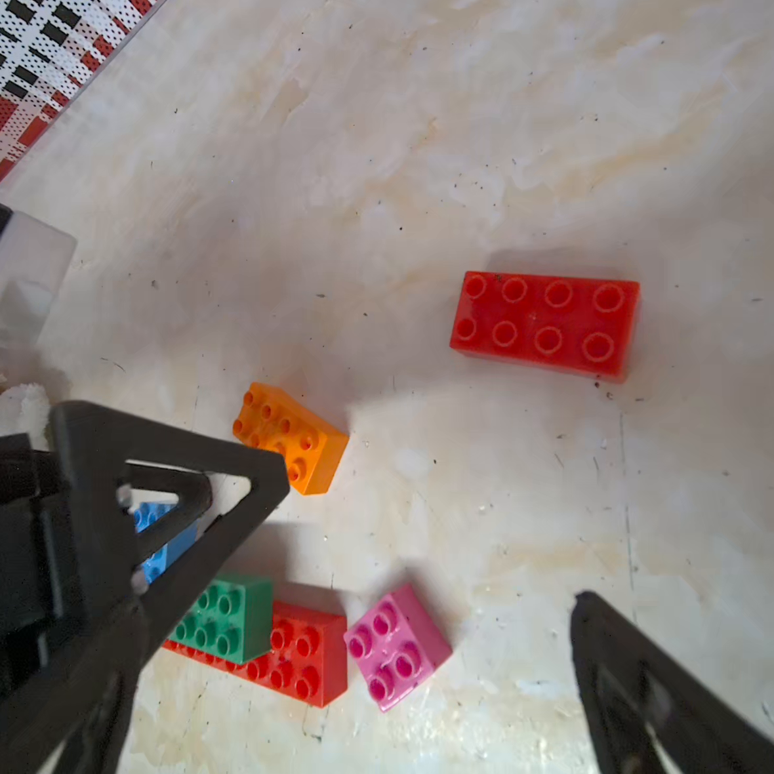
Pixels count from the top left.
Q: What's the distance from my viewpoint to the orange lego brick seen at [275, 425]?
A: The orange lego brick seen at [275, 425] appears at a camera distance of 24.3 cm.
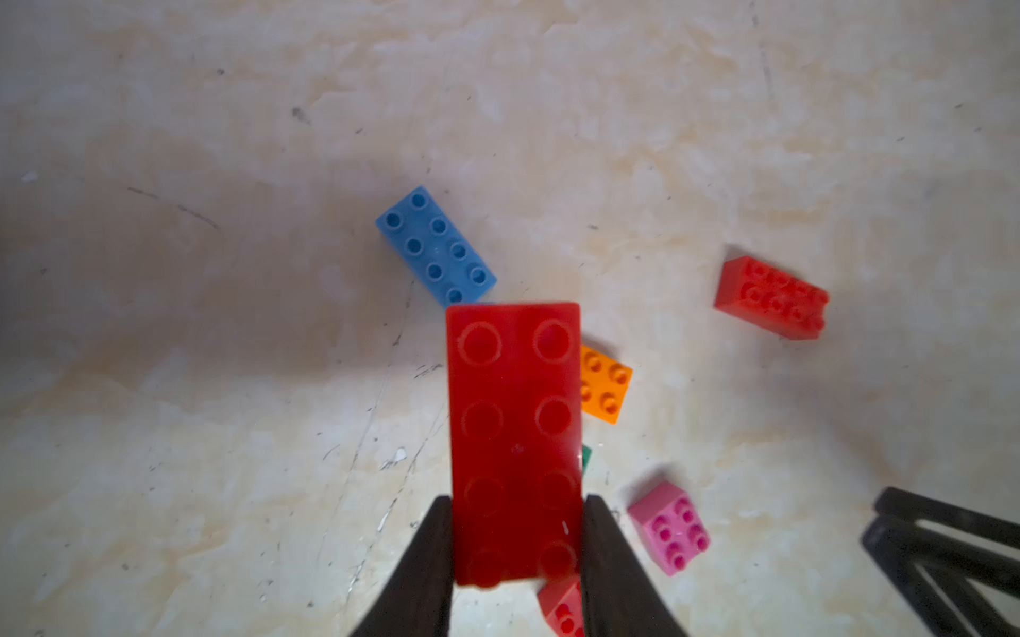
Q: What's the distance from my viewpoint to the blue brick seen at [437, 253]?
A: The blue brick seen at [437, 253] appears at a camera distance of 18.8 cm.
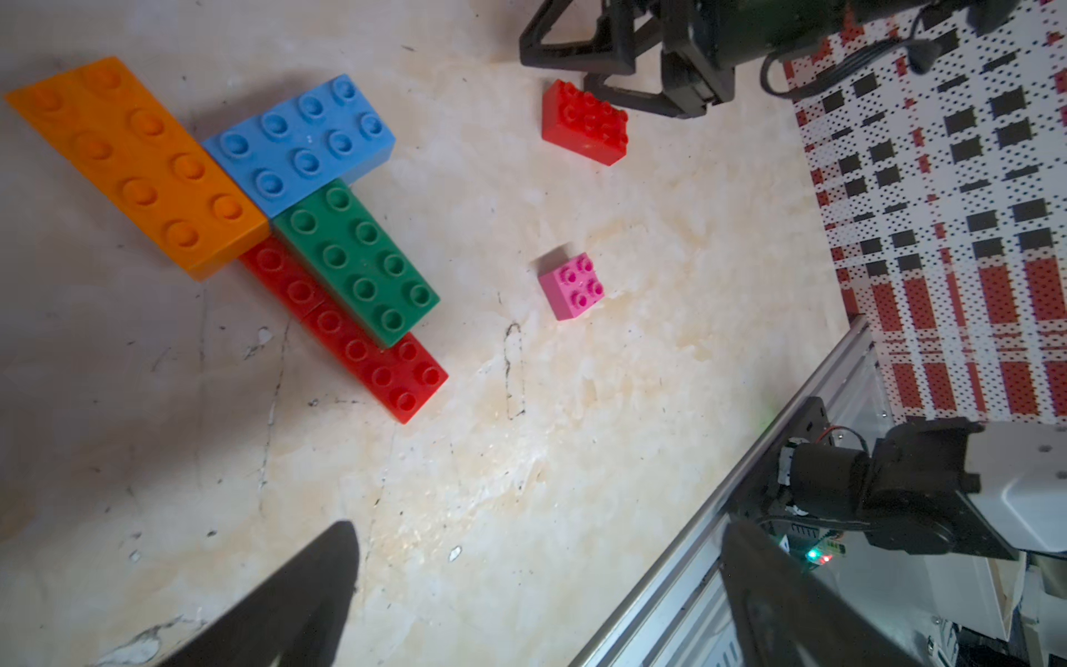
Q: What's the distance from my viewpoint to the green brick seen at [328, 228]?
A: The green brick seen at [328, 228] appears at a camera distance of 15.3 cm.
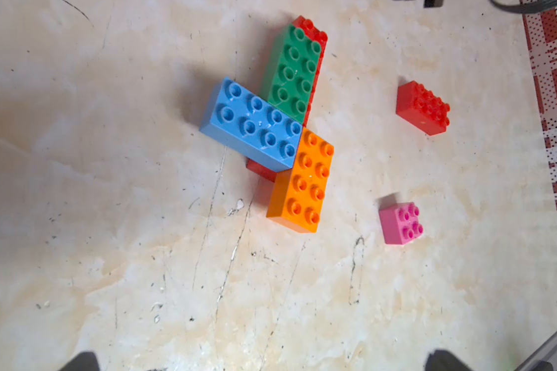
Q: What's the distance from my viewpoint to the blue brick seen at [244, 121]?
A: The blue brick seen at [244, 121] appears at a camera distance of 20.5 cm.
